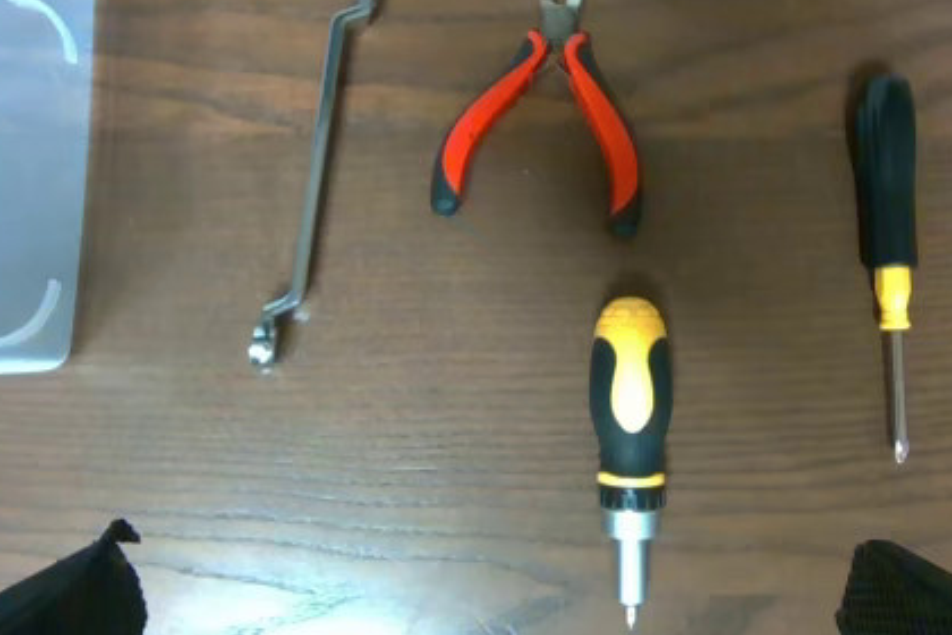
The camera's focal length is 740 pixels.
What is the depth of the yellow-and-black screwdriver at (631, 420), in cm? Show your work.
Physical span ≈ 12.4 cm
Edges: (631, 298), (631, 629)
Span in pixels = 629 − 298 = 331 px
Distance from the camera = focal length × physical span / span in pixels = 740 × 12.4 / 331 = 27.7 cm
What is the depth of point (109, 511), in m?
0.280
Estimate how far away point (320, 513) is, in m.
0.280
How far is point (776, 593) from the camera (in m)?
0.277
